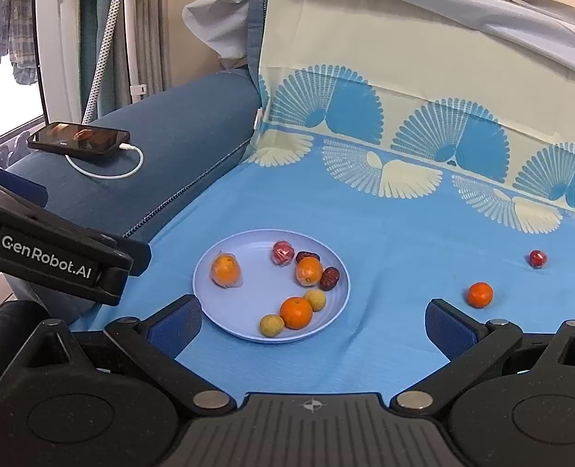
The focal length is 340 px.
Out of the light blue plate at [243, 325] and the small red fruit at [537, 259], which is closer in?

The light blue plate

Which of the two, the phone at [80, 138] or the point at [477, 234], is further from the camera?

The point at [477, 234]

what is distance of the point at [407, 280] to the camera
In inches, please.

19 inches

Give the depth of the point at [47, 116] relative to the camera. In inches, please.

38 inches

